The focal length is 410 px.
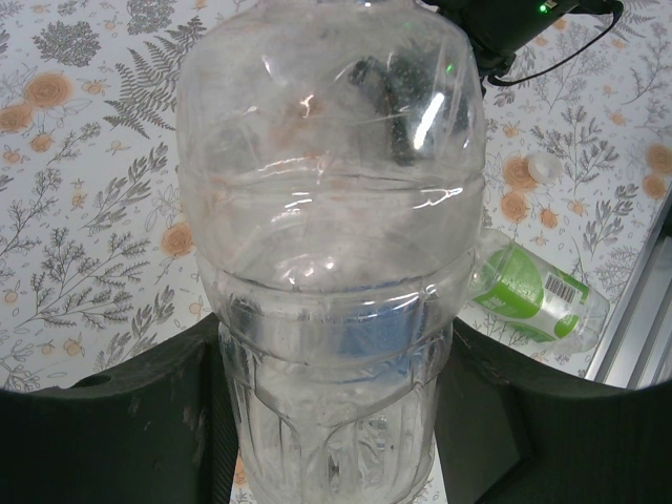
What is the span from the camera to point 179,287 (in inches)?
14.07

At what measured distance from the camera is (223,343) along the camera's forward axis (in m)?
0.11

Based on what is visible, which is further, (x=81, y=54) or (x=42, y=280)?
(x=81, y=54)

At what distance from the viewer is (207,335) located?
0.11 metres

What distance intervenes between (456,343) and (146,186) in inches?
14.04

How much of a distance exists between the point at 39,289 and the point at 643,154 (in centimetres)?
63.2

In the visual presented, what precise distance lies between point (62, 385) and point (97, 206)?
0.15m

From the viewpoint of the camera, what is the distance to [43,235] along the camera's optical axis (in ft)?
1.17

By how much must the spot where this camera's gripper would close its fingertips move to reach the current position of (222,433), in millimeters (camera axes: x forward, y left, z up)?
(-38, 31, -30)

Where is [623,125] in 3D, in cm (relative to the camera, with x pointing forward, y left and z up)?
(47.5, -34.0, 14.9)

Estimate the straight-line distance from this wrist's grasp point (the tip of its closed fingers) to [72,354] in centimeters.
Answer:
28.6

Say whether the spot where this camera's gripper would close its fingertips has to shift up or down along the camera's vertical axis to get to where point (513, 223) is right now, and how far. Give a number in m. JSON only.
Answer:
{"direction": "up", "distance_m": 0.049}

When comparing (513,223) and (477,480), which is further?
(513,223)

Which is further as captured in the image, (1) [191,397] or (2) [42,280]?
(2) [42,280]

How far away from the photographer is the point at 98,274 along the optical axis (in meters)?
0.35

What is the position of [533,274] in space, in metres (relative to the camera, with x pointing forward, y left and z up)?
(0.339, -0.167, -0.018)

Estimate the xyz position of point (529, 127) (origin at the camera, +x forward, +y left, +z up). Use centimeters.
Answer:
(45.7, -22.1, 14.0)

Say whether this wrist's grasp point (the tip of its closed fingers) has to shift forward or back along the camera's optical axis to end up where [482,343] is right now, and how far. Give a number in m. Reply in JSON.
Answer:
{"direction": "back", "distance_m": 0.053}

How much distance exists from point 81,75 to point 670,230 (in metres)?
0.64

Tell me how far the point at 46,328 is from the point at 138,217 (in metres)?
0.12

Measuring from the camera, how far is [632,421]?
0.04 metres

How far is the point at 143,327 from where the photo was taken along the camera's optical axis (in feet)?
1.13

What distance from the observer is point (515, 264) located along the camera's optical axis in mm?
340

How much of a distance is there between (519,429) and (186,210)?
36.0 centimetres

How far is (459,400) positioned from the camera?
9.6 centimetres

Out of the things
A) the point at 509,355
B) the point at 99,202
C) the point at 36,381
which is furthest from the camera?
the point at 99,202

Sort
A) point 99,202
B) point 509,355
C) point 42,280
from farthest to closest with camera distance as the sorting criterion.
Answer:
point 99,202
point 42,280
point 509,355
